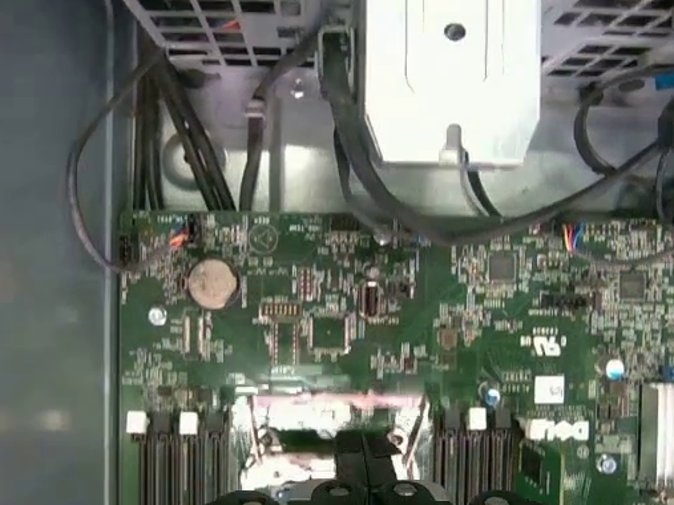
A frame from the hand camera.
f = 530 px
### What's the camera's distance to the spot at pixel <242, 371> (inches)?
About 8.8 inches

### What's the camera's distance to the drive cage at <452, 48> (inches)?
About 5.6 inches

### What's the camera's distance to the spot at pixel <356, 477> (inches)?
About 4.7 inches

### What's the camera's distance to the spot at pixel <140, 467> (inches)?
About 8.6 inches

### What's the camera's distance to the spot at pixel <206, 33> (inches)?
About 7.5 inches

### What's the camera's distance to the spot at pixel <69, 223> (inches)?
About 7.1 inches

